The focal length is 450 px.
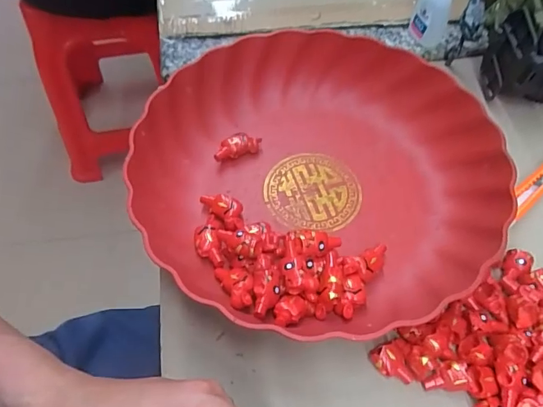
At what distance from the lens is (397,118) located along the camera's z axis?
371 millimetres

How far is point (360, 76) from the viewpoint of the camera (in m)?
0.374

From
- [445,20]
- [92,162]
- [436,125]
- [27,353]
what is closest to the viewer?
[27,353]

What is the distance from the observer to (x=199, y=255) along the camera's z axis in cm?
29.9

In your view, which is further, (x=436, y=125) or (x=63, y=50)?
(x=63, y=50)

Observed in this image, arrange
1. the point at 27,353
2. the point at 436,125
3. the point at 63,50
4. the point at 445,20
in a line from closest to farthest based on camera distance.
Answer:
1. the point at 27,353
2. the point at 436,125
3. the point at 445,20
4. the point at 63,50

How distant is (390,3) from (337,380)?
1.197ft

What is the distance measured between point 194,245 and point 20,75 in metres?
1.598

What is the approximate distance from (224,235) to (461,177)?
176mm

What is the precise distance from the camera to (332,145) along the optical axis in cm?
37.6

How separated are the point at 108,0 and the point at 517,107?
736mm

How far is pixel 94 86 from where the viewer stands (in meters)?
1.408

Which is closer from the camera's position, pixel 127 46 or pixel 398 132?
pixel 398 132

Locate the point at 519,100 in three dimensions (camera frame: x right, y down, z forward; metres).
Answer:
(0.216, -0.090, 0.394)

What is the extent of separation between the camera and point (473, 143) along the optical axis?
0.329 meters

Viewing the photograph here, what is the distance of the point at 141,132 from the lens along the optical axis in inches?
12.20

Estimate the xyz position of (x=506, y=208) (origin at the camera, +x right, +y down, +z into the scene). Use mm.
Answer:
(145, 3, 278)

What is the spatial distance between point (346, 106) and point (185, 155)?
0.463ft

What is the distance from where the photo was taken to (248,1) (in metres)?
0.442

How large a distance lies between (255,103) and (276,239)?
0.129 m

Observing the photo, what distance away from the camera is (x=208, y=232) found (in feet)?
0.983

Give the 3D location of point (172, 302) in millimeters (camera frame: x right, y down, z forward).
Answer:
(-62, 62, 285)

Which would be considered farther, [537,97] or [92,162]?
[92,162]
